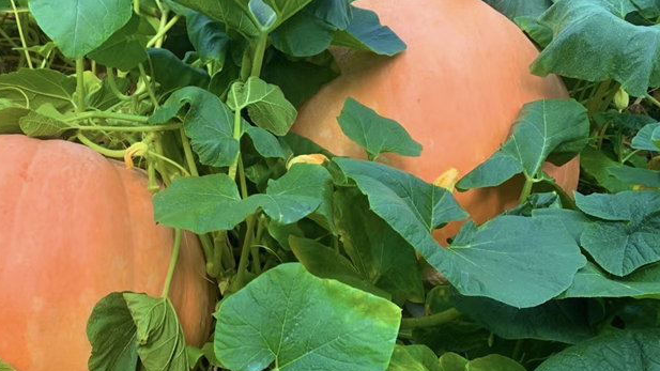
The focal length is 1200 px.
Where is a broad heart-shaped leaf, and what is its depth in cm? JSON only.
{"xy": [471, 245], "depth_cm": 164.6}
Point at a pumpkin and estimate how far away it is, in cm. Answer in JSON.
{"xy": [21, 266], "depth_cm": 175.0}
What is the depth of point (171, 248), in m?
1.857
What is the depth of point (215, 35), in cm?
198.1
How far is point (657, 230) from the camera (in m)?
1.665
